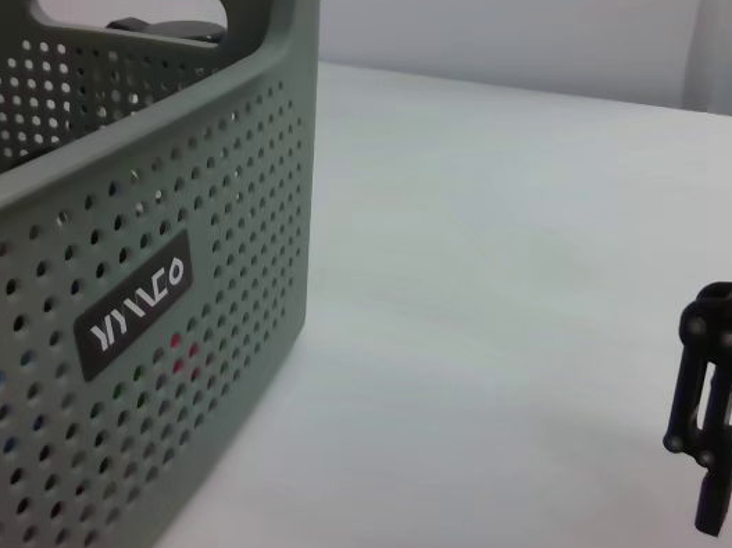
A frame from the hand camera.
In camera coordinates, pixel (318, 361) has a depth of 405 mm.
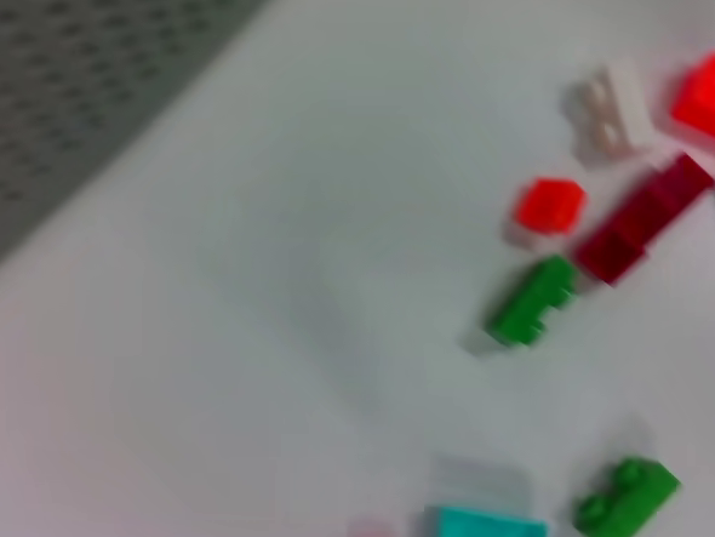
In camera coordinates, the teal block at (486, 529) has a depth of 231 mm.
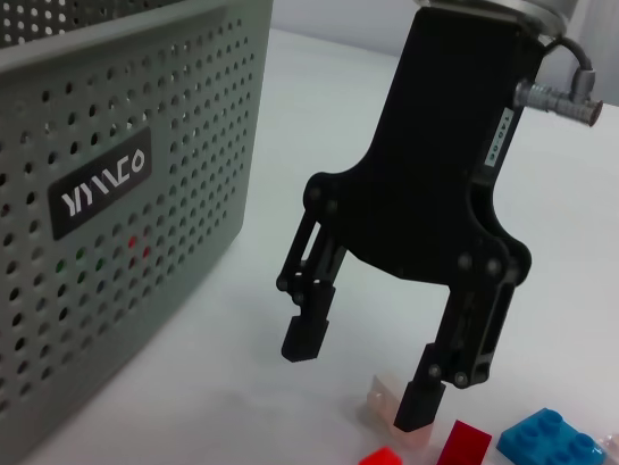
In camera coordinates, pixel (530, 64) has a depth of 220 mm.
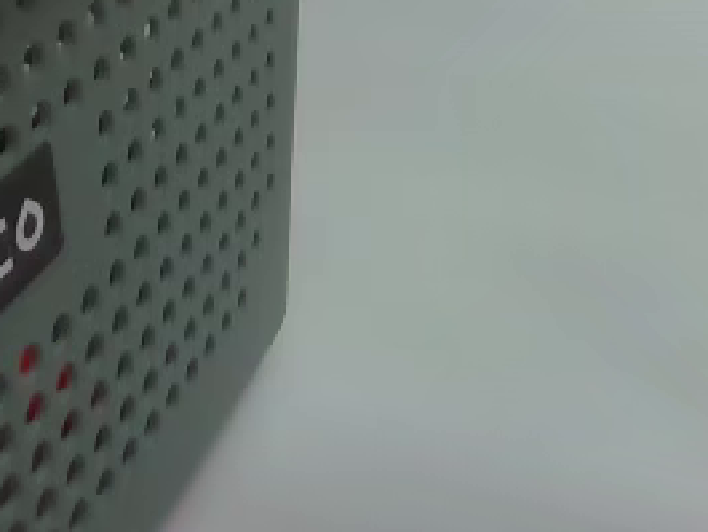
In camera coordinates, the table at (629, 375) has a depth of 412 mm.
